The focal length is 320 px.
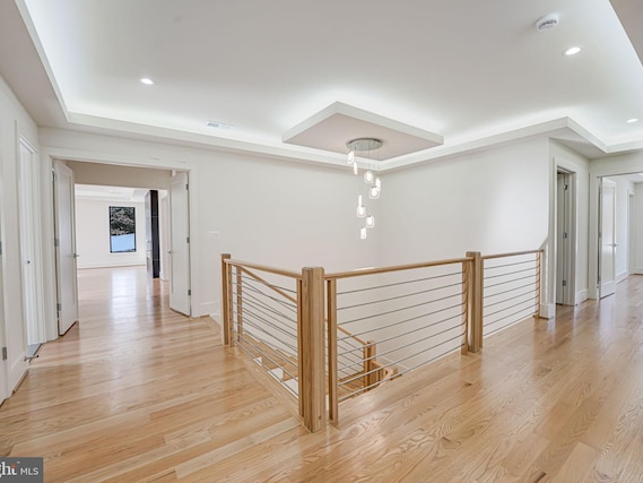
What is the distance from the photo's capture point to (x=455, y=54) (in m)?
2.56

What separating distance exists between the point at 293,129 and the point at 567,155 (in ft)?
12.9

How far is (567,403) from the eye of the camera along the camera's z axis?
217cm

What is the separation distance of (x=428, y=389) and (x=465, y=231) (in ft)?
10.7

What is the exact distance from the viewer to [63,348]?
3343mm

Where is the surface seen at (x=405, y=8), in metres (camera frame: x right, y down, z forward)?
(0.54, -1.50, 2.03)

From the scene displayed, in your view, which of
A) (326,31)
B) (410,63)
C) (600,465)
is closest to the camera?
(600,465)

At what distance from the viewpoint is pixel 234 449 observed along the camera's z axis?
1.80 meters

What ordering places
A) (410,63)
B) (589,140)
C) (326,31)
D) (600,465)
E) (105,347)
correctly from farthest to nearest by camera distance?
(589,140), (105,347), (410,63), (326,31), (600,465)

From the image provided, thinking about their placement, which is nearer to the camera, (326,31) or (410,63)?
(326,31)

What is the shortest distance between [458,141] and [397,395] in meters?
4.04

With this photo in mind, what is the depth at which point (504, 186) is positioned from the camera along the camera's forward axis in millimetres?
4482

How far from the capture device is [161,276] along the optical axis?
852 cm

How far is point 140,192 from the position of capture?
9755mm

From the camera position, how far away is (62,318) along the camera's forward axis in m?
3.80

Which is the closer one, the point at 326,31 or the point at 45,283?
the point at 326,31

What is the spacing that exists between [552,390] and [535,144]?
3.20 m

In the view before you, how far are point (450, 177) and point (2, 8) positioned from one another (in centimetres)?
517

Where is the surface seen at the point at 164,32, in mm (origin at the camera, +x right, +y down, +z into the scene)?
(-1132, -1506, 2300)

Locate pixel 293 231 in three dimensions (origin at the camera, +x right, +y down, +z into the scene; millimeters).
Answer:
(-478, -171, 5372)

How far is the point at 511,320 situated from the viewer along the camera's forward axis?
14.6 feet

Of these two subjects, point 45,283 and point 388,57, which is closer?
point 388,57

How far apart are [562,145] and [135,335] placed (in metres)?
6.06
